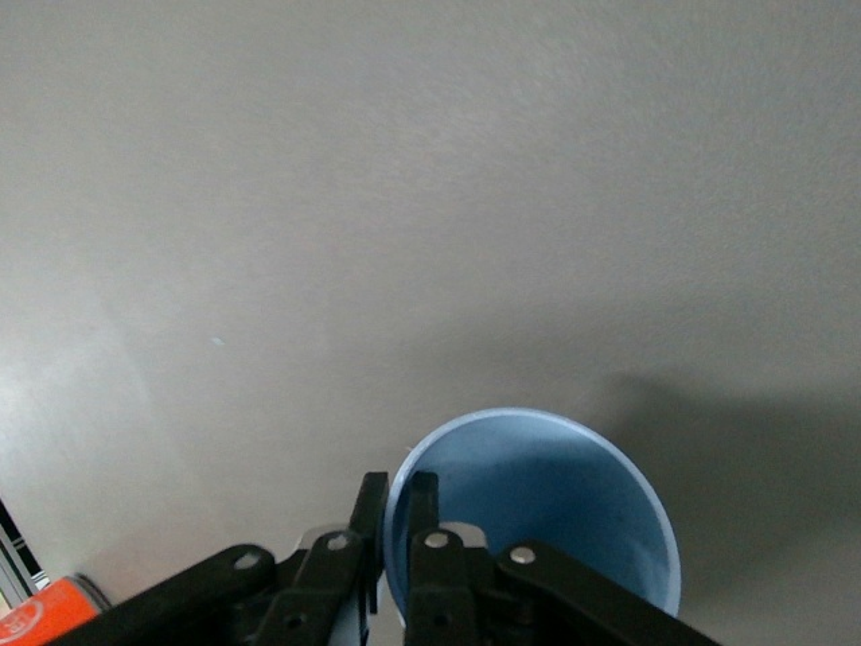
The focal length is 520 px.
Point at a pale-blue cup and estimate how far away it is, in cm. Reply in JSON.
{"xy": [525, 474], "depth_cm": 18.1}
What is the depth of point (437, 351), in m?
0.245
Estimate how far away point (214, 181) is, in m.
0.294
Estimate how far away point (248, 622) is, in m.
0.107
